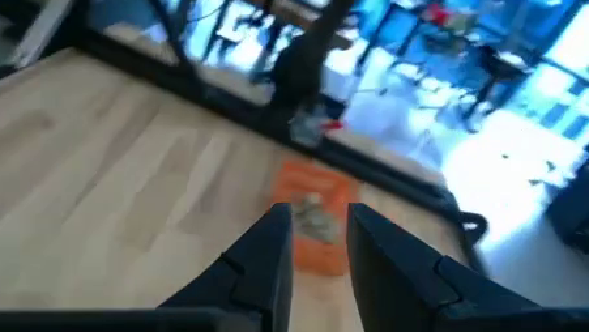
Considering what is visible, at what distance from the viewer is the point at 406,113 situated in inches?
147.33

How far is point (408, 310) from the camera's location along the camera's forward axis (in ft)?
0.249

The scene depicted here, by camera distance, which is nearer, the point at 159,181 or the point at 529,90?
the point at 159,181

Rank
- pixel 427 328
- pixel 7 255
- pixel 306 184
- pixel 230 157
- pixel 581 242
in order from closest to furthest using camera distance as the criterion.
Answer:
1. pixel 427 328
2. pixel 7 255
3. pixel 306 184
4. pixel 230 157
5. pixel 581 242

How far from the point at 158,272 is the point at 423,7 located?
3.846 meters

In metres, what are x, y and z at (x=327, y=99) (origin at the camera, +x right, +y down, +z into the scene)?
(0.054, -0.110, 0.711)

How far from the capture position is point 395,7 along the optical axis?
377.4 centimetres

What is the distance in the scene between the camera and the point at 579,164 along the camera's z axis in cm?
381.3

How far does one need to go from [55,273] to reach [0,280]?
1.59 inches

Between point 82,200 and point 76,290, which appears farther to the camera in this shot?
point 82,200

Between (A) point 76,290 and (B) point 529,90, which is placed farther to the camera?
(B) point 529,90

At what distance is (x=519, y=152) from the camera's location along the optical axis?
12.824 ft

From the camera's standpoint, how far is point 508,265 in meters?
2.482

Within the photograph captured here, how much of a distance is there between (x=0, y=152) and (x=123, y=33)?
374 mm

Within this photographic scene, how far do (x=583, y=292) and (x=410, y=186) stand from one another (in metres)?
2.485

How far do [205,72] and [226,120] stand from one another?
0.389 ft

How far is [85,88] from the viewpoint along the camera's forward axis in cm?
61.0

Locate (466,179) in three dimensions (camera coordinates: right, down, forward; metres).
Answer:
(1.304, 0.102, 3.248)

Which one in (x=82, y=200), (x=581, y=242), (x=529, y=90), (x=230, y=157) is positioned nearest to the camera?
(x=82, y=200)

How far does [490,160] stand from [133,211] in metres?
3.784

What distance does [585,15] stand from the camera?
142.13 inches

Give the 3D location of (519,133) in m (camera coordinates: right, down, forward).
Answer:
(2.109, -0.302, 4.011)

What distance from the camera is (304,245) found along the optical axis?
0.502m
